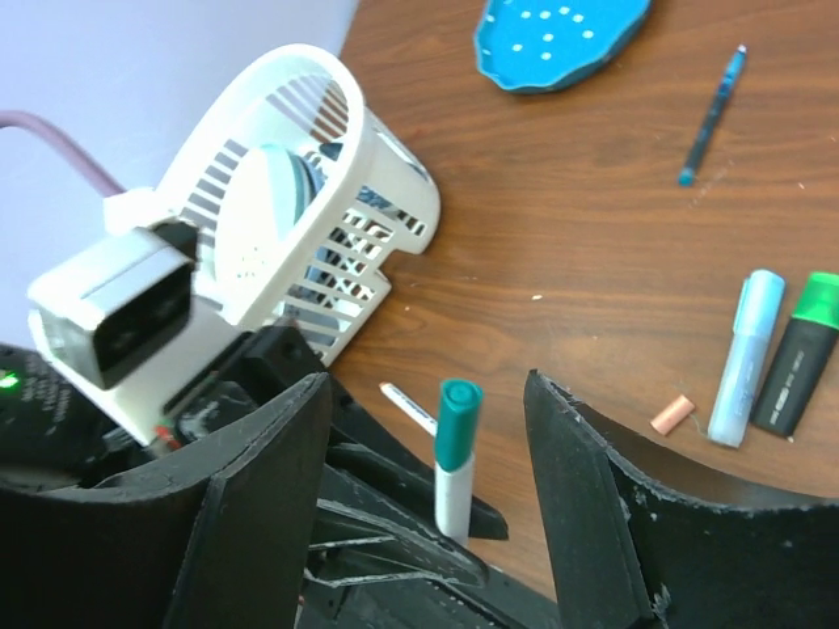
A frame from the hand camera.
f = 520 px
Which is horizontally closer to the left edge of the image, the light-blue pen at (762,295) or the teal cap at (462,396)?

the teal cap

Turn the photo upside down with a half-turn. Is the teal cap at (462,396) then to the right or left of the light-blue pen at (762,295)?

right

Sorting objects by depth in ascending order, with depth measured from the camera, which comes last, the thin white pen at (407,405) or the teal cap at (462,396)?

the thin white pen

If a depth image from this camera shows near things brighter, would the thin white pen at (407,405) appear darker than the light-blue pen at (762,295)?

yes

